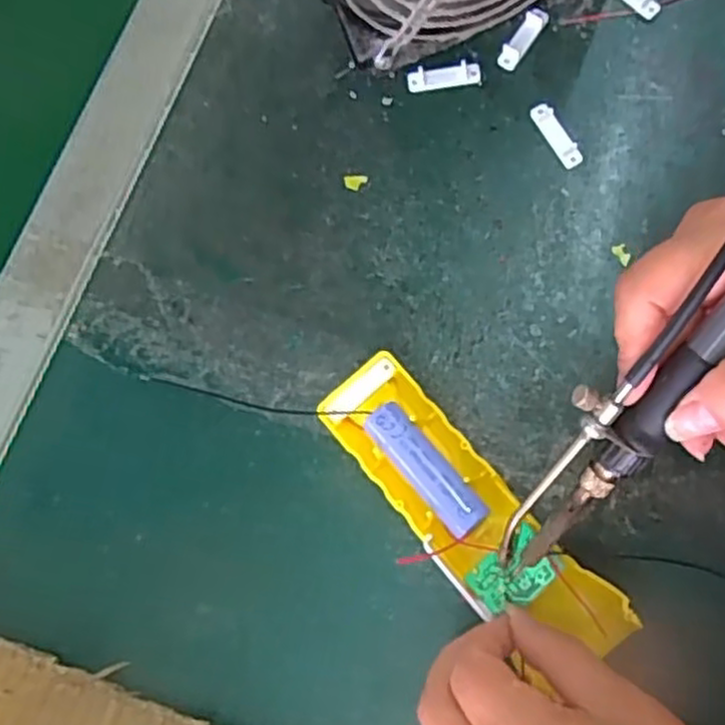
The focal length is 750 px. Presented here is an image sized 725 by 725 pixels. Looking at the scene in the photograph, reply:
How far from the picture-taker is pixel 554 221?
1.164 ft

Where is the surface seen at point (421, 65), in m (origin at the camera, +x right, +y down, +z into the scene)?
(0.034, -0.152, 0.380)

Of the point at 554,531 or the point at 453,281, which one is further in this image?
the point at 453,281

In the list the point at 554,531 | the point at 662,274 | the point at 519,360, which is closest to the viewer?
the point at 662,274

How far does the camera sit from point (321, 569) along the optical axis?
0.35 metres

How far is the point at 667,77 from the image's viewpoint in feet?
1.17

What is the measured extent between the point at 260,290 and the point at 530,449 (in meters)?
0.15

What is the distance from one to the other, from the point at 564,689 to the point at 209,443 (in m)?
0.19

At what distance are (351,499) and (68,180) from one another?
216 millimetres

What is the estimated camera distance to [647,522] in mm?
316

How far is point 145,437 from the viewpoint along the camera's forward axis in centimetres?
37.7

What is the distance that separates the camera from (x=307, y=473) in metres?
0.36

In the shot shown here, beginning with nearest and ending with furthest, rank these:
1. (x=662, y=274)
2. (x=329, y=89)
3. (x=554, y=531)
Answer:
1. (x=662, y=274)
2. (x=554, y=531)
3. (x=329, y=89)

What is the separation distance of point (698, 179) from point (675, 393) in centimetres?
15.9

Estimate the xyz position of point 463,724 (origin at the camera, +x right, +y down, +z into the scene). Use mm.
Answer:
(36, 119, 250)

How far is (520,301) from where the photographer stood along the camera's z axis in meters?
0.35

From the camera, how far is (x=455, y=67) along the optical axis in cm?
37.8

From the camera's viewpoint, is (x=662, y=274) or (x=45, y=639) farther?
(x=45, y=639)

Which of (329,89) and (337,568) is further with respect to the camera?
(329,89)

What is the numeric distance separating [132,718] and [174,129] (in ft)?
0.90

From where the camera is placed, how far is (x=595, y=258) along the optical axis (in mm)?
346

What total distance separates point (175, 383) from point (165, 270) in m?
0.06

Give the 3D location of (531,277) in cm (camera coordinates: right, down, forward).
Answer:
(8.4, -4.2, 35.1)
